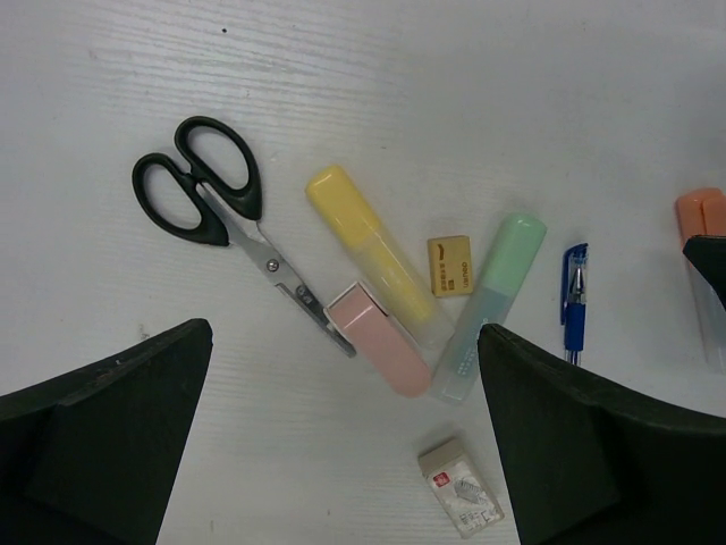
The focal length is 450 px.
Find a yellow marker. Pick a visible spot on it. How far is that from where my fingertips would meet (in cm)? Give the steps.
Where the fingertips would meet: at (342, 330), depth ≈ 14.9 cm
Yellow marker: at (402, 290), depth ≈ 24.5 cm
Ahead = object depth − fingertip depth = 24.5 − 14.9 = 9.6 cm
Right of the fingertips ≈ 2.9 cm
Down from the fingertips ≈ -1.1 cm
Total distance = √(ahead² + right² + down²) = √(9.6² + 2.9² + (-1.1)²) = 10.1 cm
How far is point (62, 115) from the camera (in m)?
0.228
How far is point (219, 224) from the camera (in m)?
0.238
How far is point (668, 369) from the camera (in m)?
0.284
